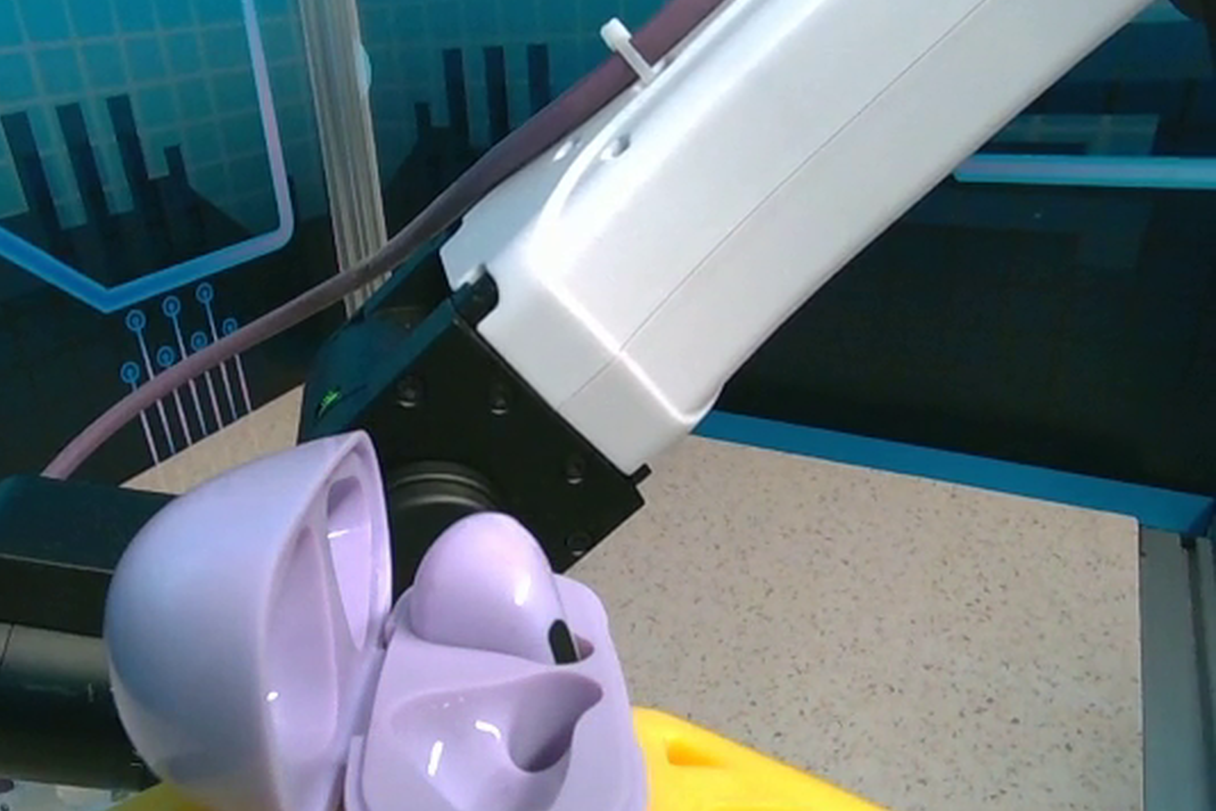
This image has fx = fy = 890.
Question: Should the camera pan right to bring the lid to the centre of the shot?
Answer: no

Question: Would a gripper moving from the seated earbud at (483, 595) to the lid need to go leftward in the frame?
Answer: yes

